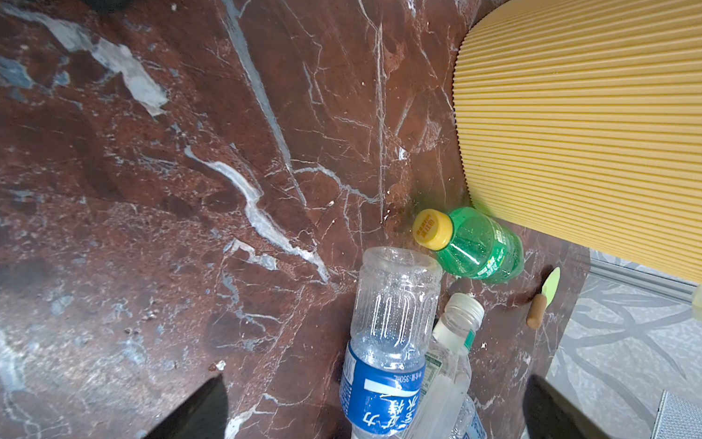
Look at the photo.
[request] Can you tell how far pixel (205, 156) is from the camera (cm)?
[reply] 17 centimeters
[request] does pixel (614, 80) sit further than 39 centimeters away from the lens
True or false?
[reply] False
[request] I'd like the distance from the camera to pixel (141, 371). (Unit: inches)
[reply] 7 inches
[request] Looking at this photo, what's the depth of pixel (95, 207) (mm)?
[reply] 152 millimeters
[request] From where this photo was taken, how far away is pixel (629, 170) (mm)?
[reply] 198 millimeters
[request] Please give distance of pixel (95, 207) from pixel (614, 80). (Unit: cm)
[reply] 30 centimeters
